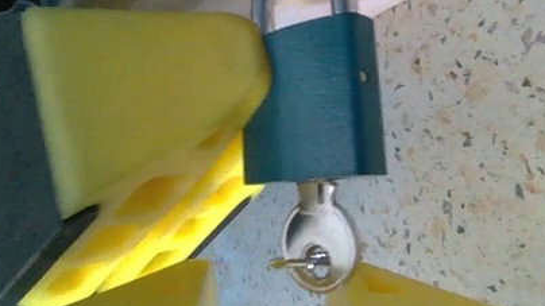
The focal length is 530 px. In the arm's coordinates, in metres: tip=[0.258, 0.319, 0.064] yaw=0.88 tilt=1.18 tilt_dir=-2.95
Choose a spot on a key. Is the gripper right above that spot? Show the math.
Key: at (310, 251)
Spot straight below the gripper: (270, 286)
Offset right in the image ≈ 0.013 m
Offset up in the image ≈ 0.007 m
Image right, in the arm's axes = (cos(yaw), sin(yaw)) = (cos(0.88), sin(0.88)) = (0.637, 0.771)
Image up, in the arm's axes = (-sin(yaw), cos(yaw)) = (-0.771, 0.637)
Move = offset right * image right + offset up * image up = 0.013 * (0.637, 0.771) + 0.007 * (-0.771, 0.637) = (0.003, 0.014) m
Goal = tip + move = (0.258, 0.319) + (0.003, 0.014) = (0.261, 0.333) m
Distance to move = sqrt(0.003^2 + 0.014^2) = 0.014 m
Lined up (within 0.02 m)? 0.014 < 0.02, so yes
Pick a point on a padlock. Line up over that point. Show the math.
Padlock: at (314, 100)
Spot straight below the gripper: (270, 286)
Offset right in the image ≈ 0.023 m
Offset up in the image ≈ 0.030 m
Image right, in the arm's axes = (cos(yaw), sin(yaw)) = (cos(0.88), sin(0.88)) = (0.637, 0.771)
Image up, in the arm's axes = (-sin(yaw), cos(yaw)) = (-0.771, 0.637)
Move = offset right * image right + offset up * image up = 0.023 * (0.637, 0.771) + 0.030 * (-0.771, 0.637) = (-0.008, 0.037) m
Goal = tip + move = (0.258, 0.319) + (-0.008, 0.037) = (0.250, 0.356) m
Distance to move = sqrt((-0.008)^2 + 0.037^2) = 0.038 m
Already lined up (within 0.02 m)? 0.038 >= 0.02, so no
